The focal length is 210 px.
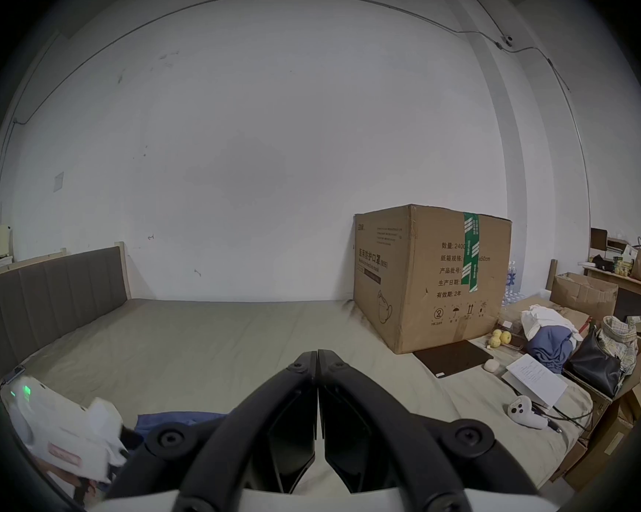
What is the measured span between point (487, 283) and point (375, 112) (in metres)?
1.151

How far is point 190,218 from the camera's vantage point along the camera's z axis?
1.048 m

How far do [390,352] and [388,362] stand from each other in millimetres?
69

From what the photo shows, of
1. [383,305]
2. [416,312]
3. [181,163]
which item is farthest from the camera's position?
[181,163]

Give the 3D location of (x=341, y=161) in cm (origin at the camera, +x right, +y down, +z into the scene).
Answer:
(12.0, -54.1, 112.1)

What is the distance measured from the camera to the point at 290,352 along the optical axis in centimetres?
65.2

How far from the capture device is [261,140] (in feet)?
3.430

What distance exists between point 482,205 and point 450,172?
1.331 ft

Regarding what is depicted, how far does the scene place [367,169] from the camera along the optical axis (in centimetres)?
114.6

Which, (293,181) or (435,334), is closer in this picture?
(435,334)

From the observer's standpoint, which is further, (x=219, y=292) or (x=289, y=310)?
(x=219, y=292)

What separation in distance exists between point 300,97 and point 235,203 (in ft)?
2.464

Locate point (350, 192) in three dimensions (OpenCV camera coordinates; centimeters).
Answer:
(17.2, -36.2, 115.3)

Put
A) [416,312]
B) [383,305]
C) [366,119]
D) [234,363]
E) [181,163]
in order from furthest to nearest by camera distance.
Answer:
[366,119]
[181,163]
[383,305]
[416,312]
[234,363]

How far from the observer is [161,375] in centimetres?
43.4

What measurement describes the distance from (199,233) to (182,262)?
0.210 meters

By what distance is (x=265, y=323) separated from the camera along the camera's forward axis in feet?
2.841

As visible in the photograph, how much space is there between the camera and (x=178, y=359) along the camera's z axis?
0.531 meters

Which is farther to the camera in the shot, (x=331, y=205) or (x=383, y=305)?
(x=331, y=205)

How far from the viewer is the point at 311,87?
102.8 cm

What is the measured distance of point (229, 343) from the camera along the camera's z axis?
2.222 ft

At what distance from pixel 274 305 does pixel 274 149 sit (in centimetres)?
86.4

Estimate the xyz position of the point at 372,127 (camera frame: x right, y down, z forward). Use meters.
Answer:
(0.314, -0.789, 1.110)
